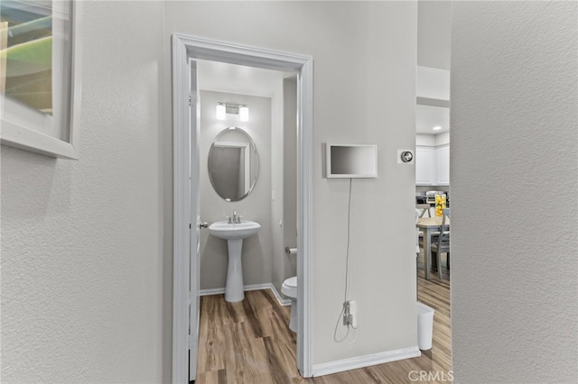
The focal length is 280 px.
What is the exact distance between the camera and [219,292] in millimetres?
3459

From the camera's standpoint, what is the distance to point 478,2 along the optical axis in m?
0.76

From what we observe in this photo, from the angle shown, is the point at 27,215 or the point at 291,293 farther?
the point at 291,293

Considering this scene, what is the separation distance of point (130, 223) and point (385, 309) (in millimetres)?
1861

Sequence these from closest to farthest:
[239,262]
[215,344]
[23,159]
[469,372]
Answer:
[23,159] < [469,372] < [215,344] < [239,262]

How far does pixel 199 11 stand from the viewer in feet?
5.36

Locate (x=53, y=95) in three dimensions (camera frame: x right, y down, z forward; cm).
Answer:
(-32, -13, 38)

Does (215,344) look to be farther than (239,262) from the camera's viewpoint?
No

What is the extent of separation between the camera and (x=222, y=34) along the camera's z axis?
1.69 meters

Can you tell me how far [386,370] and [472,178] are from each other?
1.74 metres

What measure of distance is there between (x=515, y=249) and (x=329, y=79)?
158cm

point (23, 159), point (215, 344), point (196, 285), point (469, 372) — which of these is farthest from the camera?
point (215, 344)

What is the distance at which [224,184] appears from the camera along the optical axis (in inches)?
140

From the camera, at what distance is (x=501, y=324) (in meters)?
0.68

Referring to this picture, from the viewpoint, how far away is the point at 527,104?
63 cm

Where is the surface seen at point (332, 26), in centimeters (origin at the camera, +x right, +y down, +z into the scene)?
(30, -115, 192)

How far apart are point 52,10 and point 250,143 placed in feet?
10.8

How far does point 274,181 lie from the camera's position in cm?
358

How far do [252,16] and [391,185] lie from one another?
1.48m

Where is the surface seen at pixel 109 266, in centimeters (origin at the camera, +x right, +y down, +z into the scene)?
(-42, 18, 66)

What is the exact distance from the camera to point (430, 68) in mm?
2711

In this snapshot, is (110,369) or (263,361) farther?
(263,361)

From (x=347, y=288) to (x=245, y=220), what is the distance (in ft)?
6.36
